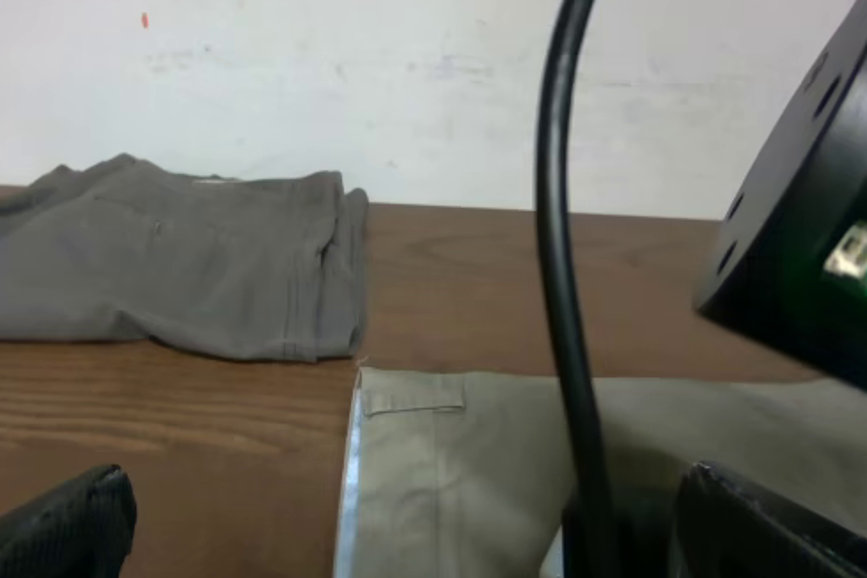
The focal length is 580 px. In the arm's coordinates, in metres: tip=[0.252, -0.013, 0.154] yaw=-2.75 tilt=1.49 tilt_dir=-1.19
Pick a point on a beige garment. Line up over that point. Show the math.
Beige garment: at (465, 477)
Going straight down, the gripper lands: below the image
Gap right in the image: about 0.047 m
Gap up in the image: about 0.148 m
Image right, in the arm's axes = (cos(yaw), sin(yaw)) = (cos(-2.75), sin(-2.75)) = (-0.924, -0.382)
Image up, in the arm's axes = (-sin(yaw), cos(yaw)) = (0.382, -0.924)
Move = gap right * image right + gap up * image up = 0.047 * (-0.924, -0.382) + 0.148 * (0.382, -0.924) = (0.013, -0.155) m
Goal = tip + move = (0.252, -0.013) + (0.013, -0.155) = (0.265, -0.168) m
Length of the move = sqrt(0.013^2 + (-0.155)^2) = 0.156 m
Lined up before moving (within 0.02 m)? 0.156 >= 0.02, so no
